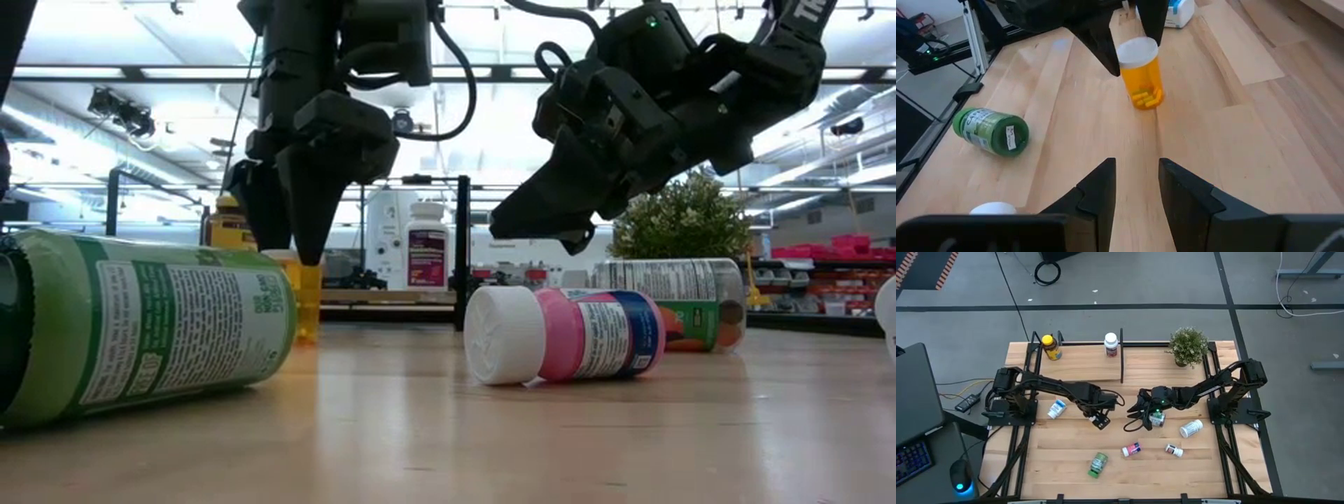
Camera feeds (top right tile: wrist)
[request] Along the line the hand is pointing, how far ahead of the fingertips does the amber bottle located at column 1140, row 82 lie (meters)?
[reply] It's 0.133 meters.
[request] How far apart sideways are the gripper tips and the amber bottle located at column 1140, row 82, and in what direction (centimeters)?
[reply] It comes to 1.2 centimeters right.
